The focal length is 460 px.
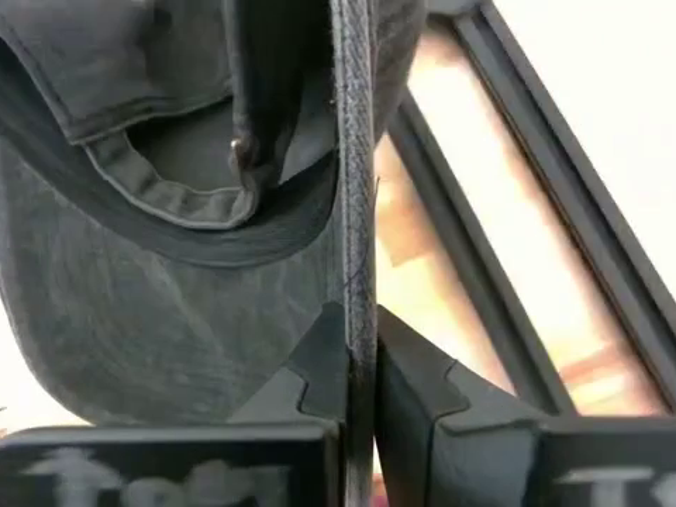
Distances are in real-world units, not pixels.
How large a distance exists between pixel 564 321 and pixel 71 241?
0.893 ft

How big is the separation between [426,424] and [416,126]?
0.284 m

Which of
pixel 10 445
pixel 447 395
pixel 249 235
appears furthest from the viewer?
pixel 249 235

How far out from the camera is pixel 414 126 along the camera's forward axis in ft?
1.053

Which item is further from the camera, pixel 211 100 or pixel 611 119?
pixel 611 119

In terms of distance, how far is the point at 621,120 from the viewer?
305 millimetres

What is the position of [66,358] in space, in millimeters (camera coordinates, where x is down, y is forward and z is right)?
(40, 171, -104)

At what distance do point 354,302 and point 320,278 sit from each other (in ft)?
0.273

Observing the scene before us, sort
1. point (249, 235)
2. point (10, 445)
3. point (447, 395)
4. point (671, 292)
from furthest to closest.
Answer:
1. point (671, 292)
2. point (249, 235)
3. point (447, 395)
4. point (10, 445)

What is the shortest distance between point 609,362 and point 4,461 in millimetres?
314

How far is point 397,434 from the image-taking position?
78mm

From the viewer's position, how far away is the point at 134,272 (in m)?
0.178

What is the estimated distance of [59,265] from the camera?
174 millimetres

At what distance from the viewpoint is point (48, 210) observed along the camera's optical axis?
0.562 feet

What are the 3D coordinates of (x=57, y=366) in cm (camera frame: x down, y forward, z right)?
(4.3, 16.9, -10.7)

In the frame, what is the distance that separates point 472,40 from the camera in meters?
0.320

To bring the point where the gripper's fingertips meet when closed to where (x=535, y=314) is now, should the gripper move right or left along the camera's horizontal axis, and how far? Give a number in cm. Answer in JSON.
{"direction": "right", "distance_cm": 11.7}

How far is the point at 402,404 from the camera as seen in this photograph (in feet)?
0.243

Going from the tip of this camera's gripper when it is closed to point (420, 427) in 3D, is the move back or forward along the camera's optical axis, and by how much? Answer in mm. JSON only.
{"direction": "back", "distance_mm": 43}

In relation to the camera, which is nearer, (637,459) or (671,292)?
(637,459)

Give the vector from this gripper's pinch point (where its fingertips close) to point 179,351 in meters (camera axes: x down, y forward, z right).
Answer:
(0.020, 0.069, -0.069)

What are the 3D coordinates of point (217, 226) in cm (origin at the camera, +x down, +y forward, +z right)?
(-1.0, 17.2, -4.6)

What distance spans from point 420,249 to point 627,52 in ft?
0.618

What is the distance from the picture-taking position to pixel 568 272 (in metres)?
0.291

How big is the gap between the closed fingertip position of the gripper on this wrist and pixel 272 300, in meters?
0.069

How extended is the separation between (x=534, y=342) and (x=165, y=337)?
220 millimetres

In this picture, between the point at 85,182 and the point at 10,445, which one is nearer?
the point at 10,445
